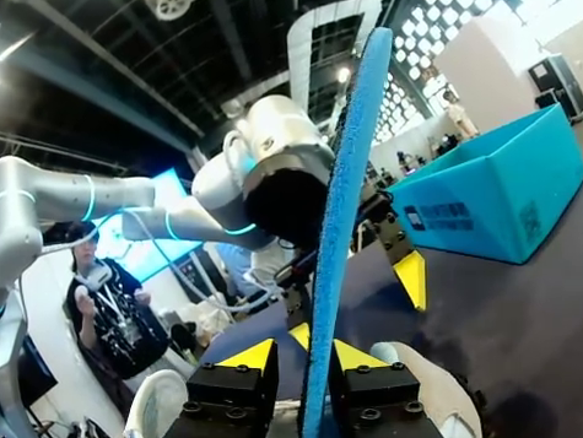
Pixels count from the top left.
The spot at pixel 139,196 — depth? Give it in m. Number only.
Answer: 0.574
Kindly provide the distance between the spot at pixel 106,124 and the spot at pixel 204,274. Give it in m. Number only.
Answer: 3.643
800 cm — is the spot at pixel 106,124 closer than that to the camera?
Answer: yes
